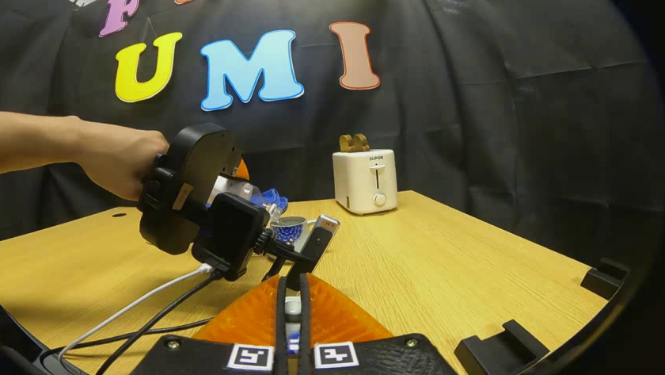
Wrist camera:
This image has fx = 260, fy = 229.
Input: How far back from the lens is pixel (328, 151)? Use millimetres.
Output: approximately 803 mm
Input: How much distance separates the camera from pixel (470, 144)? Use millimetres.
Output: approximately 740 mm
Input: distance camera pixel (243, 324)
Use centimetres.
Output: approximately 8.8 cm
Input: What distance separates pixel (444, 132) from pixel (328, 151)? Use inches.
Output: approximately 16.2 in
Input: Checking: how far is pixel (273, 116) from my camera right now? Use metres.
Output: approximately 0.751 m
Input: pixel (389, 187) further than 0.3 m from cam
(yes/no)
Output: yes
